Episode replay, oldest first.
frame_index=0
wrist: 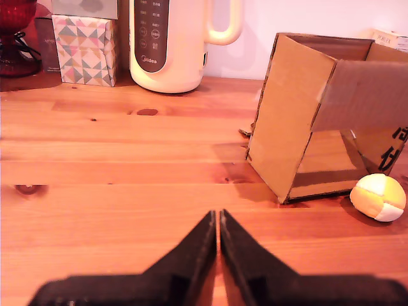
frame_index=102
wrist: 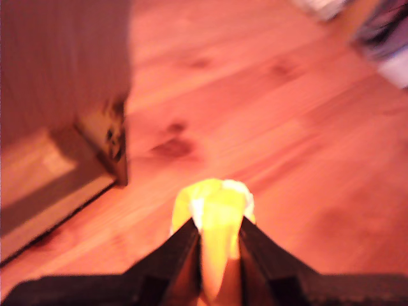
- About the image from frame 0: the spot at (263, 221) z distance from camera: 31.1 cm
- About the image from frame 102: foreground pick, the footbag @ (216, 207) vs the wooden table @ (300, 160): The footbag
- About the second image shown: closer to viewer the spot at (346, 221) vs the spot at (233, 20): The spot at (346, 221)
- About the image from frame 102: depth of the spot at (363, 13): 44.8 cm
